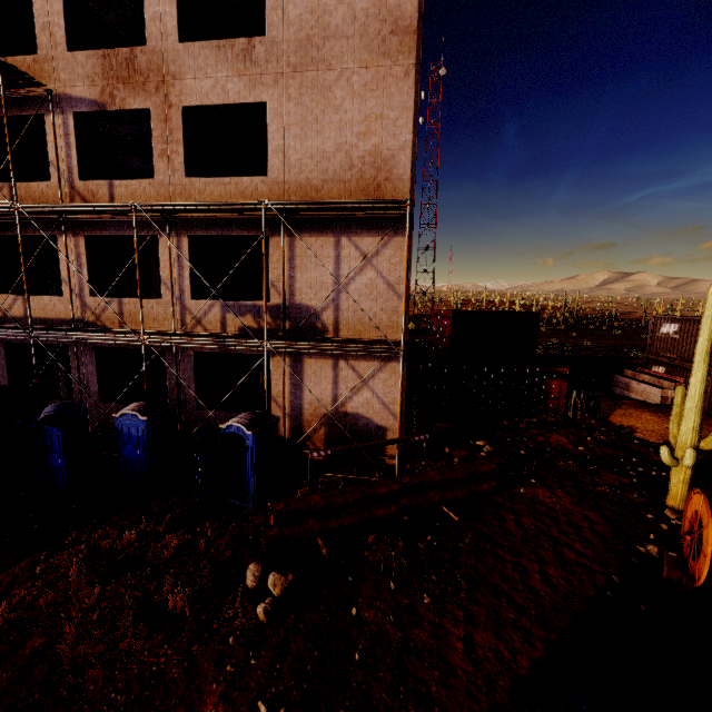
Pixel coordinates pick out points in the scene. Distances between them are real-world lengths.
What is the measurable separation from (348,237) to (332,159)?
2.41 m

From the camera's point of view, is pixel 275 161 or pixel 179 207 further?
pixel 275 161

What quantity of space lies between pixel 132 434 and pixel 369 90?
12.3 m

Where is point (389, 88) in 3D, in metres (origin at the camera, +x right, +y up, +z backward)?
(1.01, 7.94, -10.57)

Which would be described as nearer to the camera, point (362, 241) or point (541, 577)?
point (541, 577)

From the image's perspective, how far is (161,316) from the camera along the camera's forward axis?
12758 mm

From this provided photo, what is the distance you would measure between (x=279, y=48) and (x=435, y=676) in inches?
617

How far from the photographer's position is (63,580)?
7.15 metres

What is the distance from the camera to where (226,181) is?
1169 centimetres

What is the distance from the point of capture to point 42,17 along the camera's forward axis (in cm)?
1173

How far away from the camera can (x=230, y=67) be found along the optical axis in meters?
11.1

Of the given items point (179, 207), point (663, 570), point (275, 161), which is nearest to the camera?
point (663, 570)

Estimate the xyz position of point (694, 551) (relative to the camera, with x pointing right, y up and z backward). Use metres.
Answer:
(6.93, -3.99, -7.28)

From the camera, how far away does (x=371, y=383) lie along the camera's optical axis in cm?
1203

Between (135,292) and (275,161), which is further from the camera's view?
(135,292)

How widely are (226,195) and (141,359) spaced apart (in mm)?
14476

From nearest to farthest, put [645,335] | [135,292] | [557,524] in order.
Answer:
[557,524] → [135,292] → [645,335]

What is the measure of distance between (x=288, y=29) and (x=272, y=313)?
8.53m

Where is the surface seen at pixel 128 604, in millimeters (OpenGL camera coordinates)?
(-4141, -4526, -6480)

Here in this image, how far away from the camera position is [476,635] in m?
6.18

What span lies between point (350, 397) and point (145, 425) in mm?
6240

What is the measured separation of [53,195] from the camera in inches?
498

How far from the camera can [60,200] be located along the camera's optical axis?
1236cm
